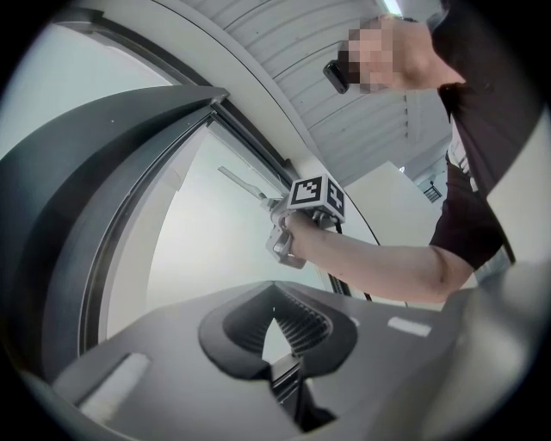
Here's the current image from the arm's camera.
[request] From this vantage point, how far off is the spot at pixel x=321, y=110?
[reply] 47.6 in.
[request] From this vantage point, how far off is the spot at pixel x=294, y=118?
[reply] 43.0 in.
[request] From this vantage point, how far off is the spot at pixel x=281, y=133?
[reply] 44.4 in.
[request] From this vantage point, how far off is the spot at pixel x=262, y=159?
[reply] 22.2 in.
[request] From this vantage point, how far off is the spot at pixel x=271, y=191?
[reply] 26.7 in.
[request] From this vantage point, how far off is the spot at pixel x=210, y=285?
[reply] 7.5 in.
